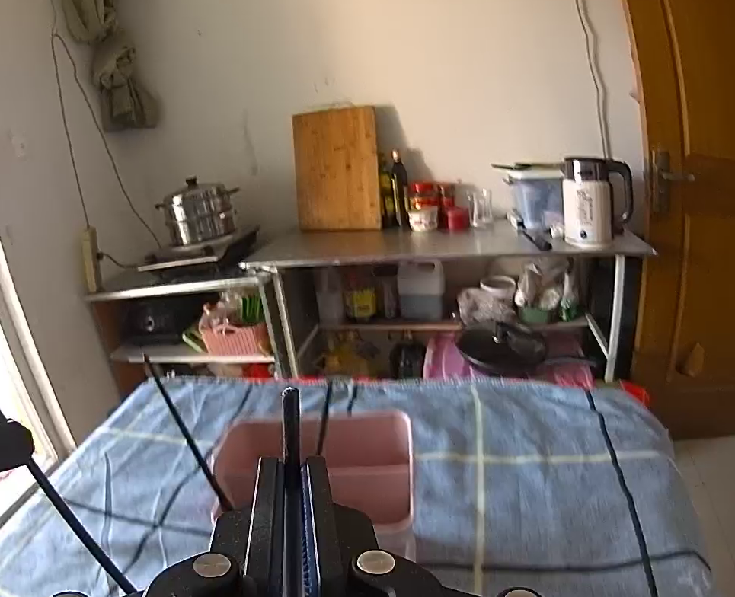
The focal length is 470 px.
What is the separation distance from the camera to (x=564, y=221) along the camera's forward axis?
1.24 m

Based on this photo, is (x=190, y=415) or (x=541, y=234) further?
(x=541, y=234)

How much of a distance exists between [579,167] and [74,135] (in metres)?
1.64

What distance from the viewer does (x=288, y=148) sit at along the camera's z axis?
1679 mm

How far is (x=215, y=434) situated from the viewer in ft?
1.89

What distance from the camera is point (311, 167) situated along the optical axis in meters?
1.64

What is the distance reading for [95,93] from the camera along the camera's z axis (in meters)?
1.48

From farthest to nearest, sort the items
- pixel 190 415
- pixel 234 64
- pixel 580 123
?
pixel 234 64 > pixel 580 123 > pixel 190 415

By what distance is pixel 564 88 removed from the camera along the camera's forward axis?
142.4 centimetres

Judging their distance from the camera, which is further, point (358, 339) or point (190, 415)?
point (358, 339)

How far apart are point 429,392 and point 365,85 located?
1284 mm

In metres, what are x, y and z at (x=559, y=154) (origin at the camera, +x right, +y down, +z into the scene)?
(0.688, -0.515, 1.506)

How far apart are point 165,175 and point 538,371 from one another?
158.4cm

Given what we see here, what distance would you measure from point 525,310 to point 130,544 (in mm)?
1401

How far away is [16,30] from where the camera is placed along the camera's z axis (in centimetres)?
106.3

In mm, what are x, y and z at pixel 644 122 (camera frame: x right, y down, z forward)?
(815, -518, 1113)

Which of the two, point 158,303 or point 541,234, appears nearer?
point 541,234

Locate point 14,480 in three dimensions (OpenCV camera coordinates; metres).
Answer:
(-1.335, 0.679, 1.317)

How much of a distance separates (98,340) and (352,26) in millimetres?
1483

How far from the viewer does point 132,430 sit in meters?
0.60

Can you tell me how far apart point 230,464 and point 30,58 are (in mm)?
1626

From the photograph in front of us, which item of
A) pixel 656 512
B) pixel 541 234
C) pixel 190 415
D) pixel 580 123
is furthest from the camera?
pixel 580 123

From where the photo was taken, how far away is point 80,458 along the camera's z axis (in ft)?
1.75
